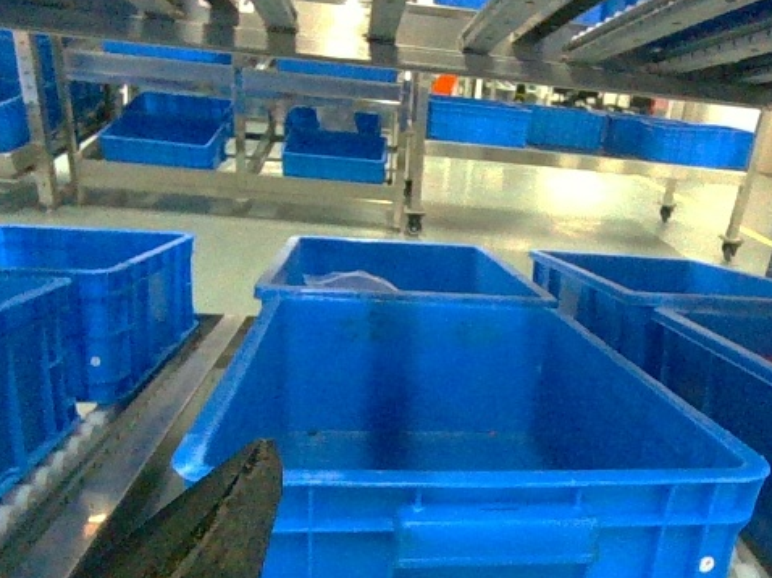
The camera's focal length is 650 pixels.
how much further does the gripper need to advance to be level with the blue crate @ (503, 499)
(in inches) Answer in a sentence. Projected onto the approach axis, the distance from the fingertips to the blue crate @ (503, 499) comes to 6.6 in.
